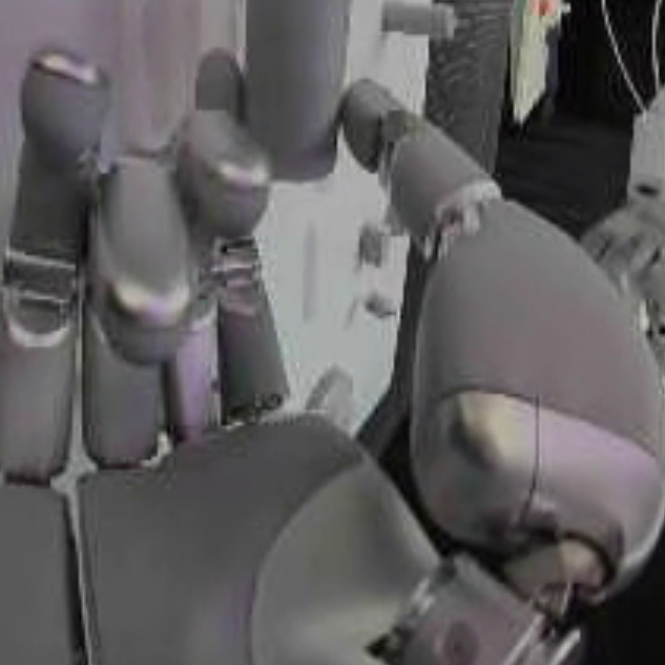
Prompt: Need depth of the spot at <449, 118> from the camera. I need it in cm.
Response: 38.5 cm

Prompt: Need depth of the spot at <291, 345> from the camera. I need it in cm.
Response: 25.5 cm

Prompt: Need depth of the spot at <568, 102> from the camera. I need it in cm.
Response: 194.3 cm

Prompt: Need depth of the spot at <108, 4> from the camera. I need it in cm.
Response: 9.6 cm

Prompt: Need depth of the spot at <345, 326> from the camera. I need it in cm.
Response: 31.5 cm

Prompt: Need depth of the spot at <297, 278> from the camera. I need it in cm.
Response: 23.6 cm

